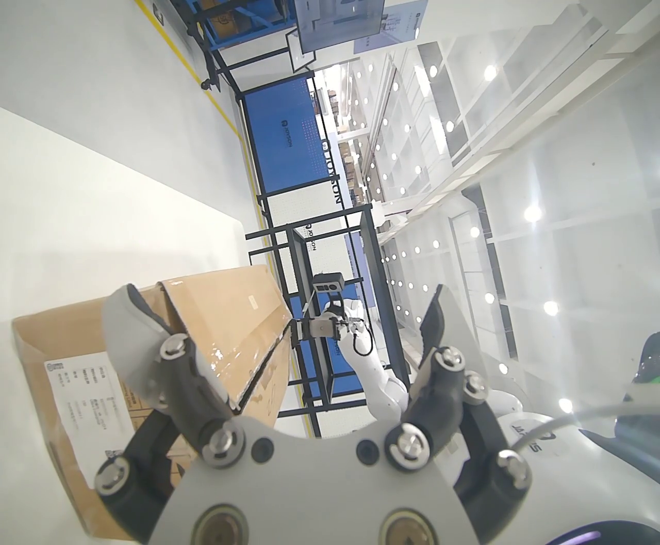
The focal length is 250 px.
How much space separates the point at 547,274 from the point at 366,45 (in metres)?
4.276

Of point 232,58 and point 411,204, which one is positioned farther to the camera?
point 411,204

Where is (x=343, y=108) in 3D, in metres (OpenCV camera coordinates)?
(0.598, -3.634, 5.213)

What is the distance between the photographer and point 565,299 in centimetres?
350.0

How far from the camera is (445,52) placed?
3.871 m

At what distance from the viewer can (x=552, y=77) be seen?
10.006 feet

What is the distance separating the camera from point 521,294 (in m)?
4.153

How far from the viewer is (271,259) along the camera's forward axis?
3.439 m

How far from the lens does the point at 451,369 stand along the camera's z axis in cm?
7.5

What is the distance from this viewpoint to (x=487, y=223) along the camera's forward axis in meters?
4.674

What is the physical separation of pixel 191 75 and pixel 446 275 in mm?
5772

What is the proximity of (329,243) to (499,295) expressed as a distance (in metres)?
3.650

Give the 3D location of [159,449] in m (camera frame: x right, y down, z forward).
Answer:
(-0.050, 0.055, 0.076)

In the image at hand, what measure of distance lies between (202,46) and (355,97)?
12.432ft

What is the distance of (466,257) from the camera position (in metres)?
5.169

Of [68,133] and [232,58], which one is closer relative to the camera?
[68,133]

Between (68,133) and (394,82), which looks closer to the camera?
(68,133)

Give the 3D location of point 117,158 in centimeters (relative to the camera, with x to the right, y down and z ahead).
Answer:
(-93.5, -56.1, 111.4)

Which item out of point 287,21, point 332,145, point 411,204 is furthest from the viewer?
point 411,204

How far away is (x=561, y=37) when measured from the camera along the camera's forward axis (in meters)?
2.746

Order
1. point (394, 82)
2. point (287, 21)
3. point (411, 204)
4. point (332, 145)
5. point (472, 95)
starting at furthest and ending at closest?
point (411, 204) > point (394, 82) > point (472, 95) > point (332, 145) > point (287, 21)

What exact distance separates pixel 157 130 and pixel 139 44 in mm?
559

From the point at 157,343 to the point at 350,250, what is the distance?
10.881ft
